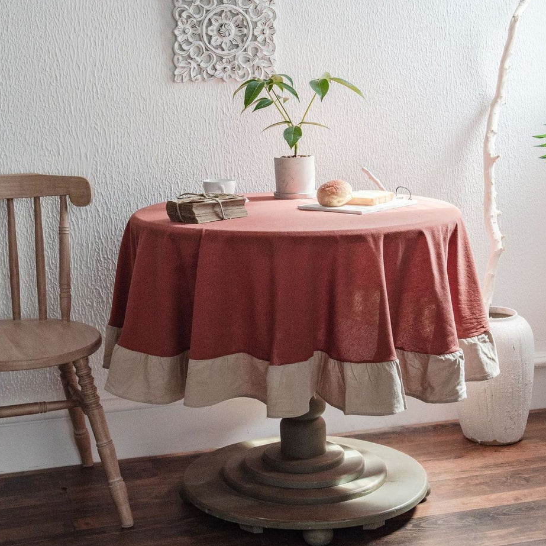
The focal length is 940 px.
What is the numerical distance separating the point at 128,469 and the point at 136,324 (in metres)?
0.69

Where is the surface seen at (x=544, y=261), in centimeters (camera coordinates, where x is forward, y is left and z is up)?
(325, -95, 4)

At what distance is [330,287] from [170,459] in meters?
1.03

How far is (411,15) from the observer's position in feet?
9.73

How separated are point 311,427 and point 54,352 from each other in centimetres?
70

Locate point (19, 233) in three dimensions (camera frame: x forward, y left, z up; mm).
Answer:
(2758, 743, 115)

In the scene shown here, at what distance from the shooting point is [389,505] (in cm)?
240

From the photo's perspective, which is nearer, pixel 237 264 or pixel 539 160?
pixel 237 264

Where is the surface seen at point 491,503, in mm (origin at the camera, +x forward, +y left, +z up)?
(2510, -583, -614)

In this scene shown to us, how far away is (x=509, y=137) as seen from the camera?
3133 millimetres

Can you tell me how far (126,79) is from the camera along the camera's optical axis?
9.06 ft

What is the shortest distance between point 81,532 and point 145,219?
0.81 meters

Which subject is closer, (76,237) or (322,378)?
(322,378)

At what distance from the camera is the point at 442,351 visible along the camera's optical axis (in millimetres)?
2181

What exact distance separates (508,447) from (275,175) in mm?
1109

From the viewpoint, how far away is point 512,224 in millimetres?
3198

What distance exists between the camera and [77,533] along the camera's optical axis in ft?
7.88

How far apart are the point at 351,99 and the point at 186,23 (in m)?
0.58

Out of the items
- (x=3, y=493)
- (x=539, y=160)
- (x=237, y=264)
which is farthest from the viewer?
(x=539, y=160)

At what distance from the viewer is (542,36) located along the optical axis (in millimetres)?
3103

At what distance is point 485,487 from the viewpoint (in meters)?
2.62

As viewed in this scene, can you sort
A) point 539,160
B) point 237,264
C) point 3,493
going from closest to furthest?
point 237,264 < point 3,493 < point 539,160

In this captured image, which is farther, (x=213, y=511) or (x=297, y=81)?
(x=297, y=81)
